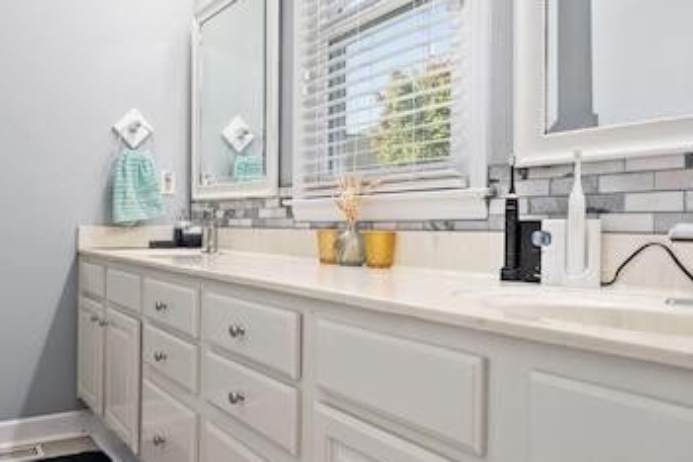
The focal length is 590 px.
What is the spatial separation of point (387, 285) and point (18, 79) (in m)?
2.00

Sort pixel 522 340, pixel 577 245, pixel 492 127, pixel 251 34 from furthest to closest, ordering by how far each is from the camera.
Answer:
pixel 251 34
pixel 492 127
pixel 577 245
pixel 522 340

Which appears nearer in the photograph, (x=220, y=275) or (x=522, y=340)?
(x=522, y=340)

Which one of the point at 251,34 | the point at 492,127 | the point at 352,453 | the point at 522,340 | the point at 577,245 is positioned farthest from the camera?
the point at 251,34

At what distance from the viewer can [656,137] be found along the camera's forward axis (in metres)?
1.24

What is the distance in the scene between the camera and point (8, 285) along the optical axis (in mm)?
2343

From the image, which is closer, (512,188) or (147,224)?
(512,188)

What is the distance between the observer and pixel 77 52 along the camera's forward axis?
2.48 metres

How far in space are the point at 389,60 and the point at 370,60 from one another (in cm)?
8

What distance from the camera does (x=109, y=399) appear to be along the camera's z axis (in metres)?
2.13

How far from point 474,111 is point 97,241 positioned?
180 cm

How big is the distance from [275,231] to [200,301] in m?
0.77

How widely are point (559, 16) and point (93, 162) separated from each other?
2.00 meters

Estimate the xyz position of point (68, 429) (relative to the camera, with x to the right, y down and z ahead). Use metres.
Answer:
(-1.25, 0.89, 2.48)

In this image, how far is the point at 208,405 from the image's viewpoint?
4.88ft

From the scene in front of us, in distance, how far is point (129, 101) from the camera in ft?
8.65

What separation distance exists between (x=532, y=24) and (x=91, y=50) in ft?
6.43

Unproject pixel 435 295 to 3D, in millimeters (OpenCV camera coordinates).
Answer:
(148, 113, 1101)

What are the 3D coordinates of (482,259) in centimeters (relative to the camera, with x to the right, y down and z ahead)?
(31, 7, 152)

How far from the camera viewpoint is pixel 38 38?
237cm

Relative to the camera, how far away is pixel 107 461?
2.27 m

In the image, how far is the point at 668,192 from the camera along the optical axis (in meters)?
1.23

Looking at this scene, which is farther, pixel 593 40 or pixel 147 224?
pixel 147 224
